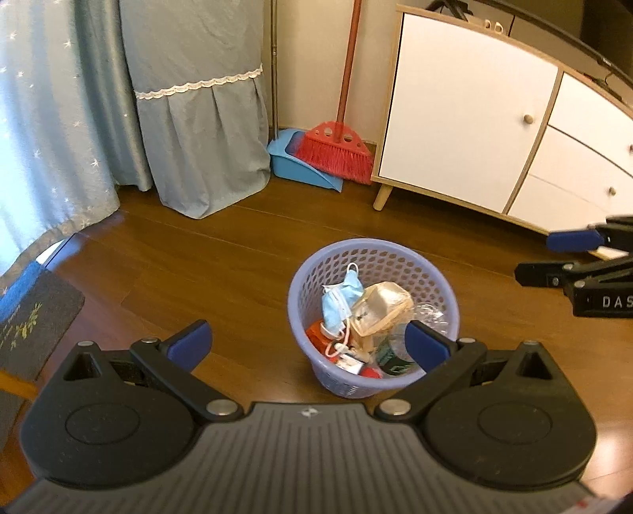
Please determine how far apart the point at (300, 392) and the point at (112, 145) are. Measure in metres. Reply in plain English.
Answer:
Close to 0.883 m.
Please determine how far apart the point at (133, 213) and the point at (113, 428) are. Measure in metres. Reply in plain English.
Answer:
Close to 0.928 m.
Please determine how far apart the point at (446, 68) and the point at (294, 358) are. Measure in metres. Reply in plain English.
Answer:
Close to 0.661 m.
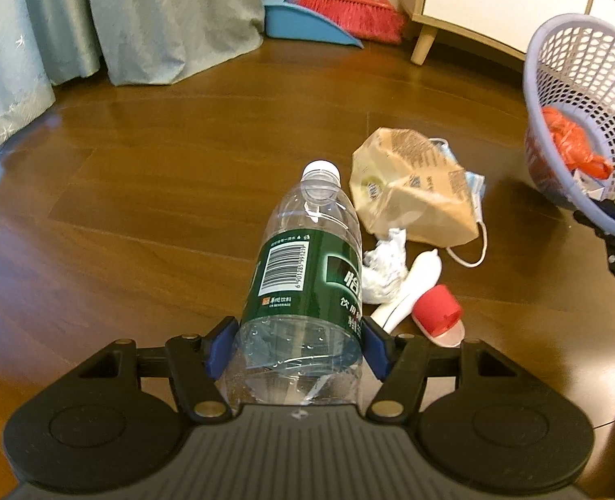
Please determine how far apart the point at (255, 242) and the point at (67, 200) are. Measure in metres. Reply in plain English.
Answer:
Close to 0.267 m.
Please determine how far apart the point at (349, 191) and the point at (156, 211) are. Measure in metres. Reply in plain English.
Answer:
Close to 0.204 m.
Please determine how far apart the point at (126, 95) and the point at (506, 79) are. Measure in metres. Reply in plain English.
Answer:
Close to 0.895 m.
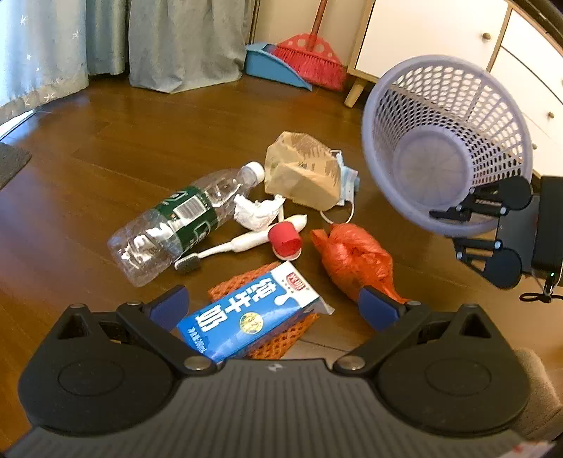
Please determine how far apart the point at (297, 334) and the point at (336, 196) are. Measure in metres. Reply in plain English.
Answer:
Close to 0.184 m.
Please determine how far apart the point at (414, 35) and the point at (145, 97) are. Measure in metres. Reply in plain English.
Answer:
Close to 0.714 m.
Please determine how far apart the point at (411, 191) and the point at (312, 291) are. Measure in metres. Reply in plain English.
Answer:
Close to 0.228 m.
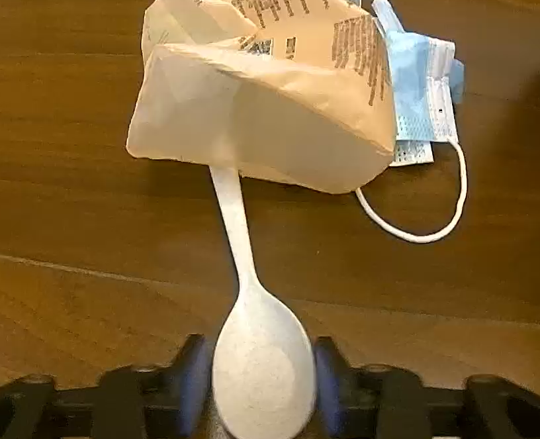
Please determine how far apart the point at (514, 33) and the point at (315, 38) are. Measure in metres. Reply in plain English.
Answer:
Close to 0.211 m.
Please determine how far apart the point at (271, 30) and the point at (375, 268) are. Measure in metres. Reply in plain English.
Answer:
Close to 0.104 m.
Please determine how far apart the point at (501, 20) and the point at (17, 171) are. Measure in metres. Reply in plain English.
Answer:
Close to 0.330 m.
